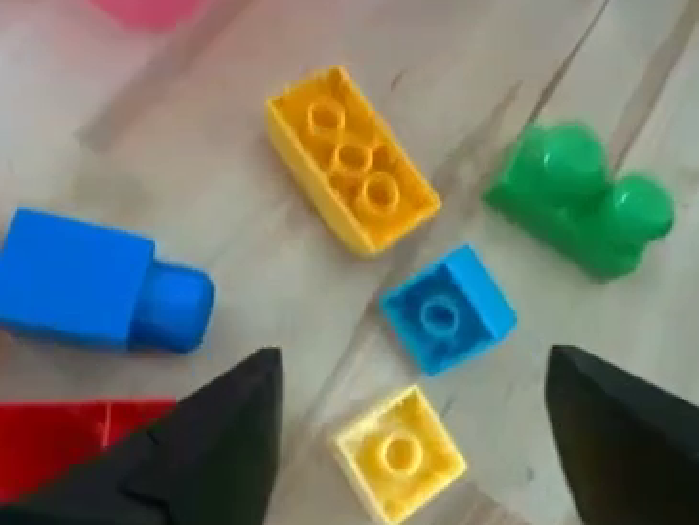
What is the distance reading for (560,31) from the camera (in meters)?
0.28

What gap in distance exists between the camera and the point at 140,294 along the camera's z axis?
6.95 inches

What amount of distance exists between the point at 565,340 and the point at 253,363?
0.571 ft

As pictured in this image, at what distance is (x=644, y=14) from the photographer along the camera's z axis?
29.4 cm

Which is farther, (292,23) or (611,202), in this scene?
(292,23)

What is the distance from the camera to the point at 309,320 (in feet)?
0.71

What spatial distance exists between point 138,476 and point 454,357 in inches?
6.06

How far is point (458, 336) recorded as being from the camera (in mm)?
205

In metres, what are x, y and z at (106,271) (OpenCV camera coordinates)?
(-0.068, 0.002, 0.175)

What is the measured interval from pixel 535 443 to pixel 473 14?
0.591 ft

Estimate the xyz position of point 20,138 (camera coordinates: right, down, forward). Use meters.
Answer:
(-0.110, -0.041, 0.209)

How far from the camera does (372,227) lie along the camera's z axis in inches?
8.42

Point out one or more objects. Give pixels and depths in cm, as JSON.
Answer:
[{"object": "small yellow brick", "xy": [397, 451], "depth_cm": 19.7}]

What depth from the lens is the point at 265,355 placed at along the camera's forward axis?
0.339 feet

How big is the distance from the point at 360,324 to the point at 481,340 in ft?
0.15

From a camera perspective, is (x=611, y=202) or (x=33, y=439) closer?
(x=33, y=439)

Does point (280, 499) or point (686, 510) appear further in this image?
point (280, 499)

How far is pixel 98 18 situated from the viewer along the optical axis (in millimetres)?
226
